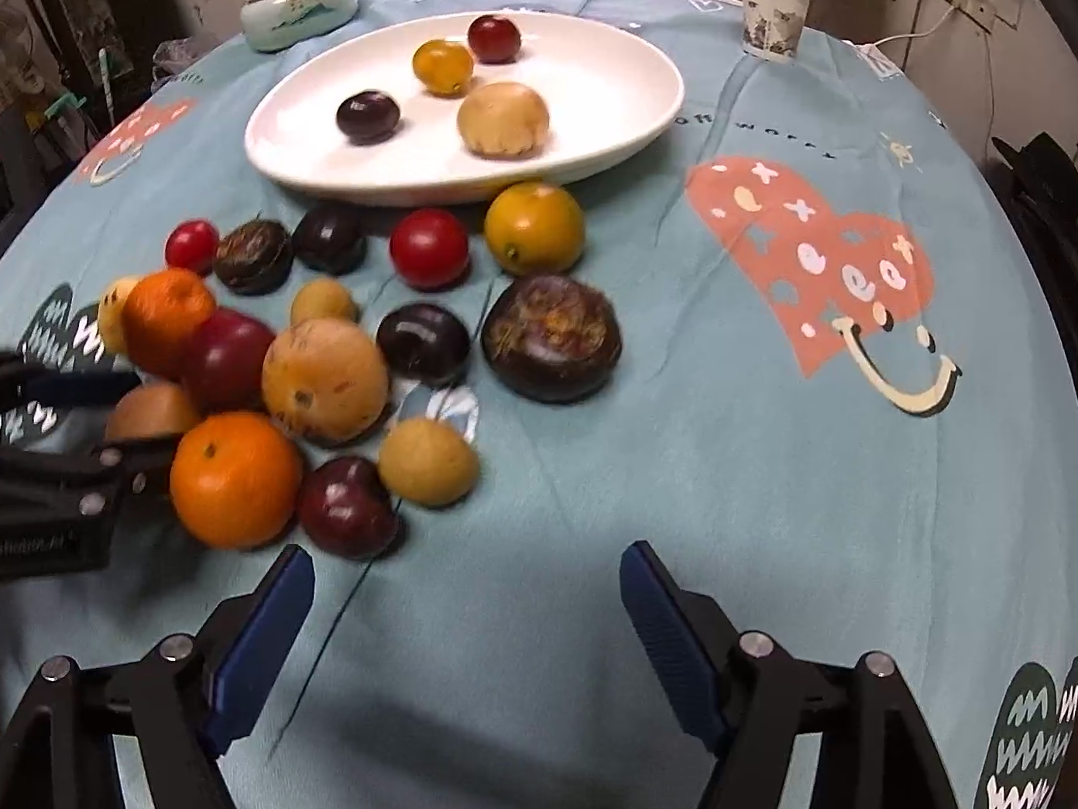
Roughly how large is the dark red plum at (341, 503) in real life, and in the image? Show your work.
Actual size ≈ 3.1 cm
Edges: (322, 464), (368, 560)
Apparent size = √((368 - 322)² + (560 - 464)²) = 106 px
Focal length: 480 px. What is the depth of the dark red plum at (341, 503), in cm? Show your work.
Distance = focal length × actual size / apparent size = 480 × 3.1 / 106 = 14.0 cm
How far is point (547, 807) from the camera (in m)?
0.102
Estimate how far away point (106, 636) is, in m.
0.133
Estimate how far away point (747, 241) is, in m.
0.176
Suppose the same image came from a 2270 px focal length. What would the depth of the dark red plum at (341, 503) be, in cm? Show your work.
Distance = focal length × actual size / apparent size = 2270 × 3.1 / 106 = 66.4 cm
